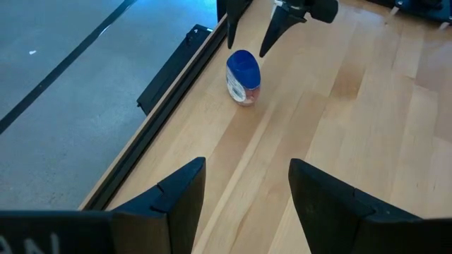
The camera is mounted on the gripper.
(1) Give the depth of the bottle relative to the camera.
a) 0.194 metres b) 0.363 metres
Solution: b
(2) My camera shows the bottle; should I move up or down in this frame to point straight at it?
a) down b) up
Solution: b
